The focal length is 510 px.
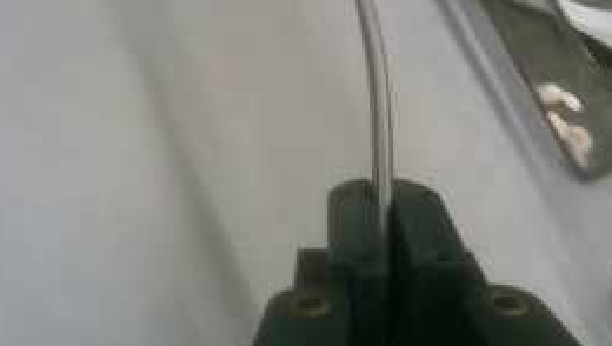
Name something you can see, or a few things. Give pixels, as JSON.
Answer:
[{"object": "handle", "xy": [375, 55]}]

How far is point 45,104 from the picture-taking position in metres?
0.14

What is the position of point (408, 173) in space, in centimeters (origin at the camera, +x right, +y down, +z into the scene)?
(3.6, 0.0, 18.0)

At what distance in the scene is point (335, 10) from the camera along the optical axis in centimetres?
19.4

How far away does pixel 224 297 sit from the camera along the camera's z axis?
0.14 meters

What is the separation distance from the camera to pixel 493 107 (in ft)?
0.69

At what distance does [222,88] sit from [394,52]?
2.86 inches

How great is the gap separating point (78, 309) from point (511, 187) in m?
0.16

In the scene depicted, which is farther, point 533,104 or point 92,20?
point 533,104

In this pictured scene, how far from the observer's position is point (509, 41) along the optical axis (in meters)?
0.22

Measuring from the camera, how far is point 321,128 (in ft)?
0.57

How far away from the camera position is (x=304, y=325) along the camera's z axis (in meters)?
0.07

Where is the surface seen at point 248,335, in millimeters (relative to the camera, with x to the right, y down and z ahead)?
(-15, 44, 139)

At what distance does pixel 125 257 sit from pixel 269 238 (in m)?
0.04

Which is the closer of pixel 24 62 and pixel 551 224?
pixel 24 62

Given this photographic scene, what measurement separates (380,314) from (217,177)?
0.09 meters

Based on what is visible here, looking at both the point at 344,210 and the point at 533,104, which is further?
the point at 533,104

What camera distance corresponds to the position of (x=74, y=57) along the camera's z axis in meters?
0.15
